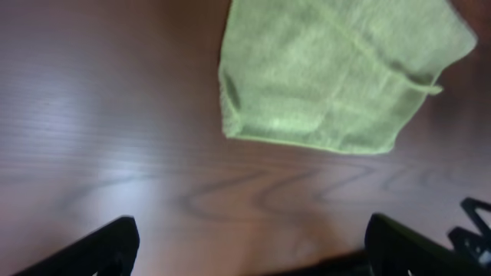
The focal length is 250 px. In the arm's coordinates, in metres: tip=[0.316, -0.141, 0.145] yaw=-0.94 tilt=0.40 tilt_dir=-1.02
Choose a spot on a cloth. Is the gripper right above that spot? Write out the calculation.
Cloth: pixel (333, 64)
Going straight down, the gripper lands at: (178, 100)
Gap right in the image ≈ 0.163 m
Gap up in the image ≈ 0.022 m
Image right, in the arm's axes = (cos(yaw), sin(yaw)) = (cos(-0.94), sin(-0.94)) = (0.590, -0.808)
Image up, in the arm's axes = (-sin(yaw), cos(yaw)) = (0.808, 0.590)
Move = gap right · image right + gap up · image up = 0.163 · (0.590, -0.808) + 0.022 · (0.808, 0.590) = (0.114, -0.119) m
Target = tip + move = (0.316, -0.141) + (0.114, -0.119) = (0.430, -0.260) m
Length of the move = √(0.114² + (-0.119)²) = 0.165 m
Lined up (within 0.02 m)? 0.165 ≥ 0.02, so no
